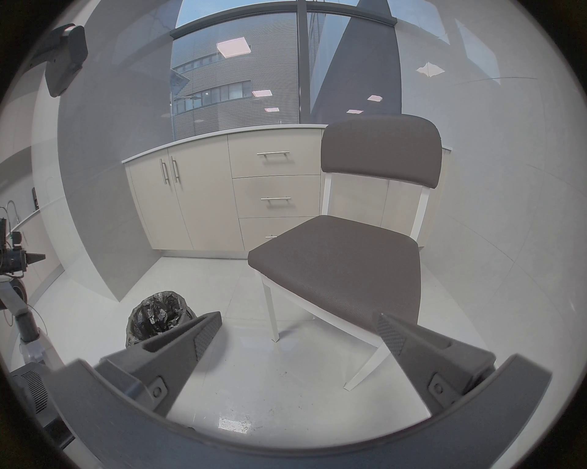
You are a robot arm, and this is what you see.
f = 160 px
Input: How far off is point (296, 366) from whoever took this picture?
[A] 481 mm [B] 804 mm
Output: A
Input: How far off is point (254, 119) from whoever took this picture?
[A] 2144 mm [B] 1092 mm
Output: B
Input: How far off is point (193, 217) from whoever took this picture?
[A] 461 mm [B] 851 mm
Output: B
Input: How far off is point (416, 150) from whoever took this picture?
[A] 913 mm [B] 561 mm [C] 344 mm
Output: C
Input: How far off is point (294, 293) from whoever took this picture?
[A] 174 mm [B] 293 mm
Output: B
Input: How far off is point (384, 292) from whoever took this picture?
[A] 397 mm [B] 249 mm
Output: B
